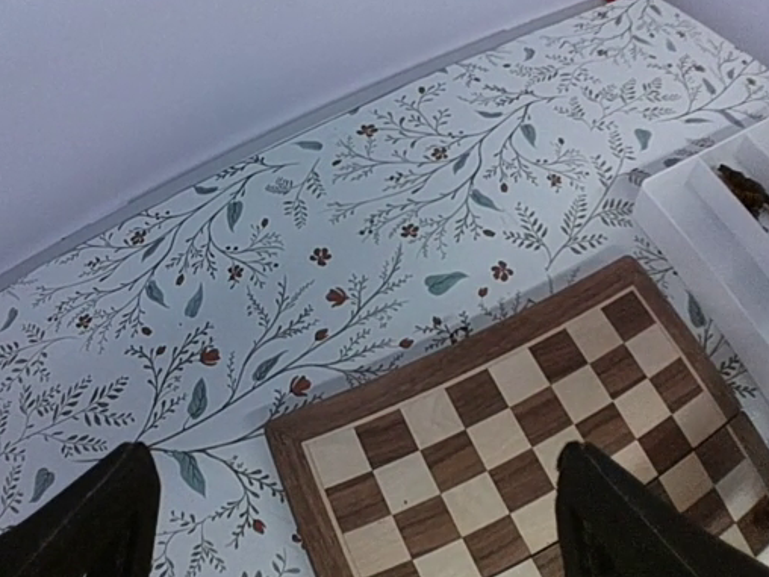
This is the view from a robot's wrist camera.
| the white tray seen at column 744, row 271 depth from viewpoint | 34.3 cm. |
| the brown-and-cream checked board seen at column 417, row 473 forward offset from the gripper tips along the tool axis | 12.2 cm. |
| the white tray sideways correction | 32.2 cm to the right. |
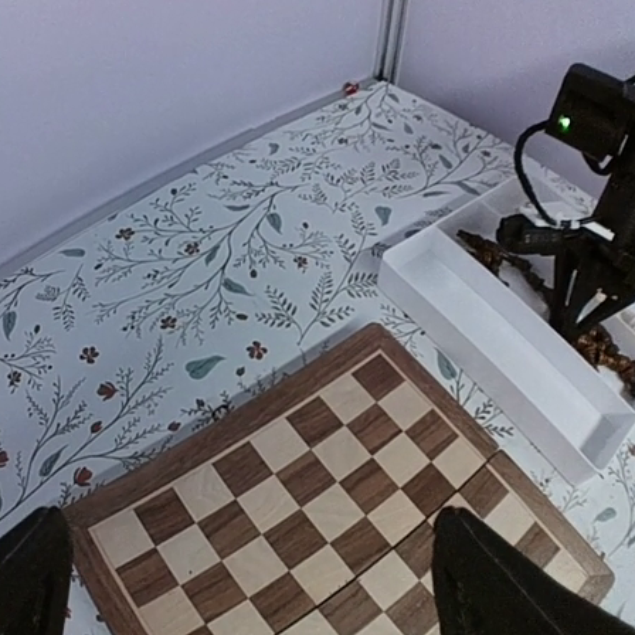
| the white tray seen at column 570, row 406 depth from viewpoint | 34.9 cm. |
| the brown-and-cream checked board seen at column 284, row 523 forward offset from the gripper tips along the tool axis | 13.1 cm. |
| the brown-and-cream checked board sideways correction | 2.1 cm to the right. |
